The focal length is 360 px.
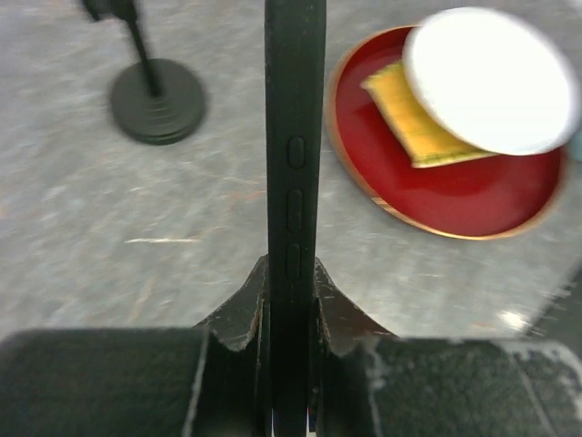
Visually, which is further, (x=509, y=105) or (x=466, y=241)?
(x=509, y=105)

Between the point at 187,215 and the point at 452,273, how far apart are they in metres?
0.291

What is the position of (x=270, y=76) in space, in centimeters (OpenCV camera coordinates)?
(-0.5, -3.0, 7.4)

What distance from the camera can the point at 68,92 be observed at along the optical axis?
1.333 feet

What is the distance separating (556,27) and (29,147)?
74.3 cm

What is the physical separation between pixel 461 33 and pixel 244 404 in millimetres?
507

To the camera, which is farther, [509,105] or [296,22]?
[509,105]

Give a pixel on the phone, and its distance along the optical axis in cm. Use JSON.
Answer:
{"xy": [295, 137], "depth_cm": 7.8}

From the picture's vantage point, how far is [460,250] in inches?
15.61

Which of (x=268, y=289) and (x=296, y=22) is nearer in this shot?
(x=296, y=22)

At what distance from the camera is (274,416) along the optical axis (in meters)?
0.107

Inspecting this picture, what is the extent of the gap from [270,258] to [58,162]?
0.383m

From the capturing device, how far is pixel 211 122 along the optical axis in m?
0.415

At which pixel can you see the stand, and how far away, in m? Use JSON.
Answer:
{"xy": [155, 100], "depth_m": 0.393}

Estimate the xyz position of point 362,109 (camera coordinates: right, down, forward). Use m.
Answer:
(0.081, -0.135, 0.437)

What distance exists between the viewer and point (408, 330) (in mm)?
359

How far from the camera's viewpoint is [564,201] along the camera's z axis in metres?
0.436

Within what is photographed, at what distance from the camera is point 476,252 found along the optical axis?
39.8 centimetres

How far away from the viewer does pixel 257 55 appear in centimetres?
45.8
